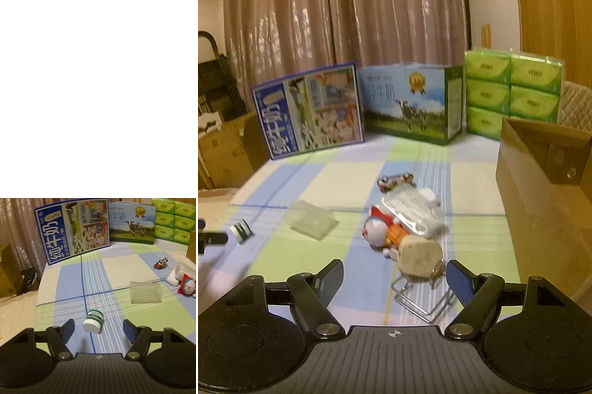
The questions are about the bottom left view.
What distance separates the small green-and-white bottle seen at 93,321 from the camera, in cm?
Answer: 19.4 centimeters
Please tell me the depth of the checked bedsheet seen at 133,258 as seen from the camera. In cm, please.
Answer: 39.8 centimeters
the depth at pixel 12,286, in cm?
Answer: 78.5 centimeters
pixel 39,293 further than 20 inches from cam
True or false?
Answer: false
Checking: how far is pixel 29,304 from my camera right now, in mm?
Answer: 667 millimeters
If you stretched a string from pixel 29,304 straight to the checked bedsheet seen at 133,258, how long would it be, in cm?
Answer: 65.8 centimeters
